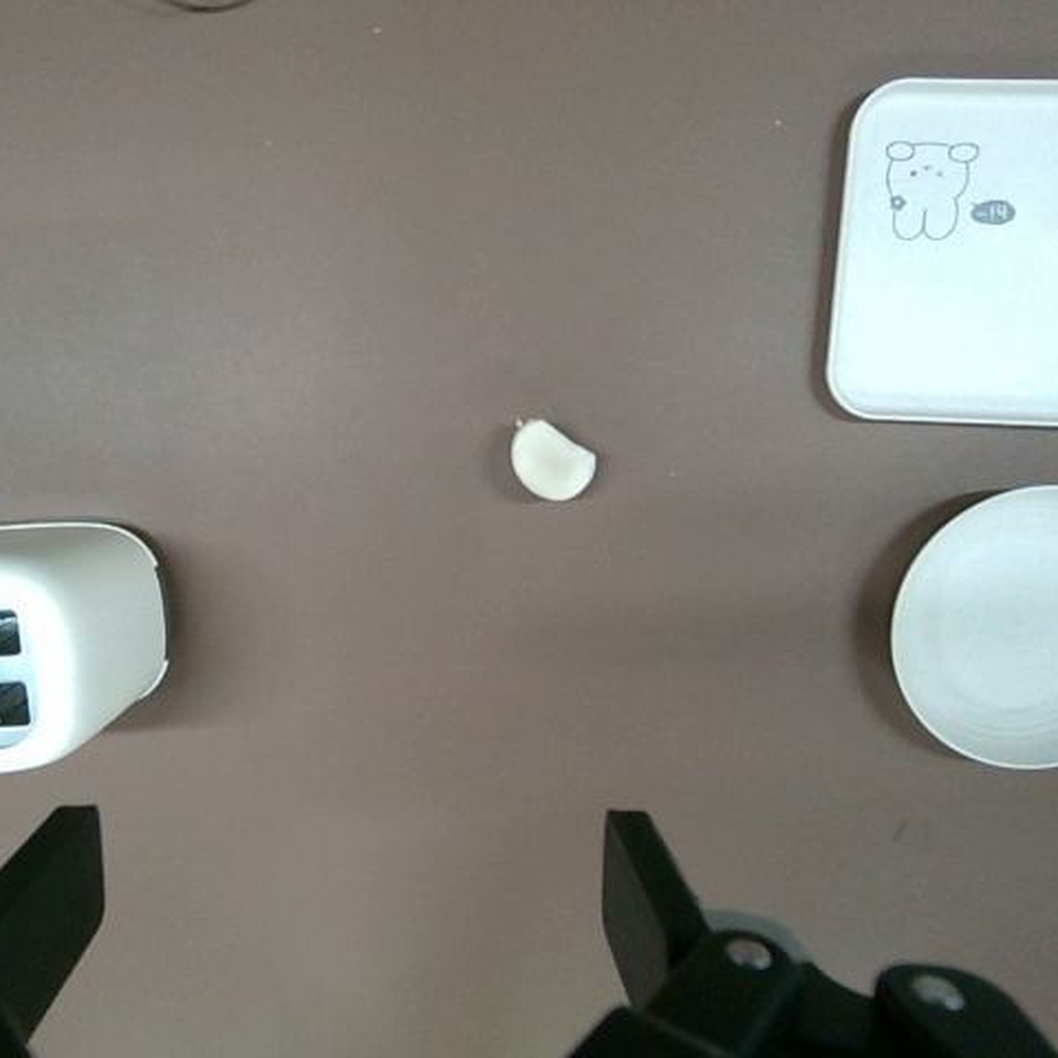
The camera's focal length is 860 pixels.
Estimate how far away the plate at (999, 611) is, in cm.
61.4
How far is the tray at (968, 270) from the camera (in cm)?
56.3
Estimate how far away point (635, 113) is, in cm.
57.3
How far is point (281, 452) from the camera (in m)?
0.614
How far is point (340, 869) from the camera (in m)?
0.654
